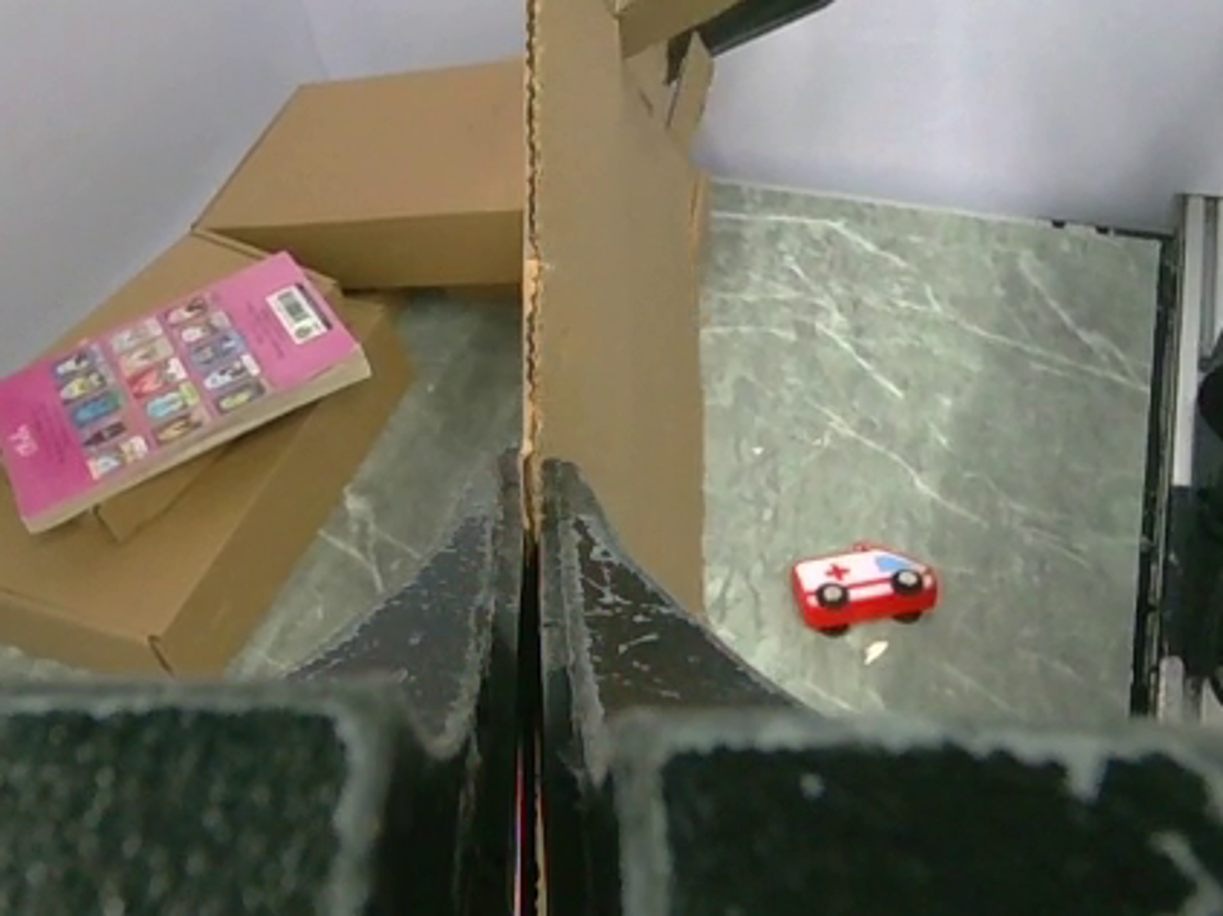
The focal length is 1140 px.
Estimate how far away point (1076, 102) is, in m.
0.783
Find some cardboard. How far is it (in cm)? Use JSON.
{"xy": [385, 177], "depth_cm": 74.9}
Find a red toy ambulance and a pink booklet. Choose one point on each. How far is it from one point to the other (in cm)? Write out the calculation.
Red toy ambulance: pixel (848, 588), depth ≈ 58.2 cm
Pink booklet: pixel (96, 420), depth ≈ 63.0 cm
Gap in the image plane ≈ 41.4 cm
Depth gap = 63.0 - 58.2 = 4.8 cm
Distance = √(gap in the image plane² + depth gap²) = √(41.4² + 4.8²) = 41.7 cm
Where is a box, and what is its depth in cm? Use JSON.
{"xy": [166, 602], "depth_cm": 58.2}
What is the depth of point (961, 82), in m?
0.807
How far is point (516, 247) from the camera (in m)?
0.703
